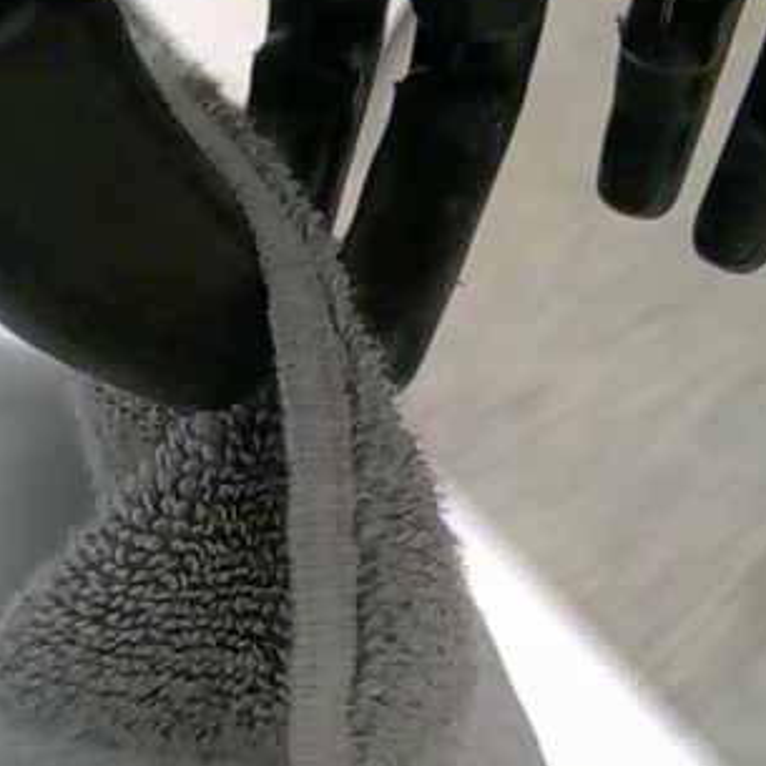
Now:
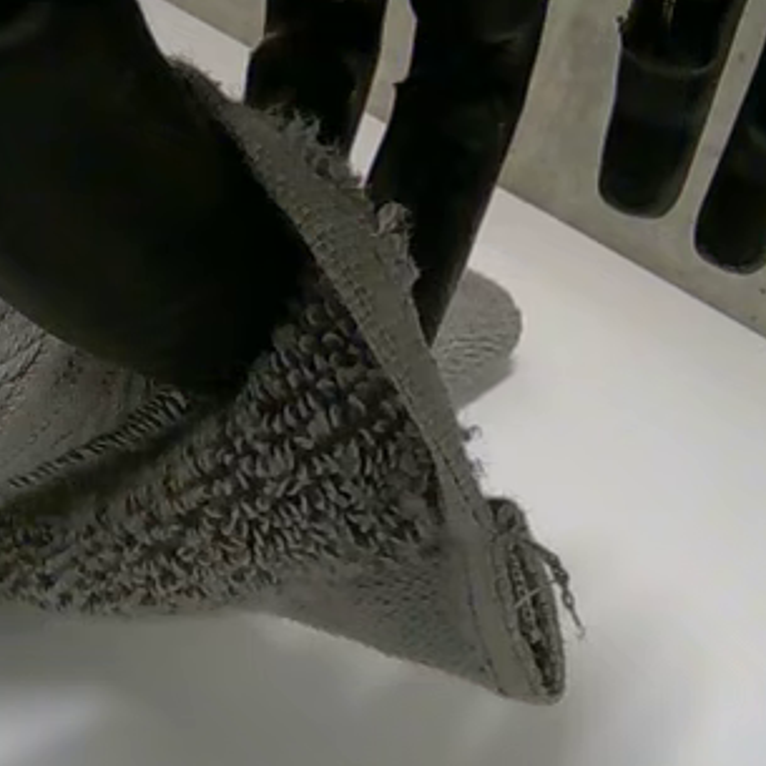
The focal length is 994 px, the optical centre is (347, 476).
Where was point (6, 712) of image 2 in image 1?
out of view
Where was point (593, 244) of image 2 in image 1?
out of view
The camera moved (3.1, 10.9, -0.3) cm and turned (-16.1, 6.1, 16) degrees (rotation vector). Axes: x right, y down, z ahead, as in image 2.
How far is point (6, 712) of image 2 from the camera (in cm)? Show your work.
Same point in image 1: out of view, so can't triangulate
Depth: about 26.5 cm
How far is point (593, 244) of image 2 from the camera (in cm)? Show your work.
Same point in image 1: out of view, so can't triangulate
Depth: about 65.2 cm
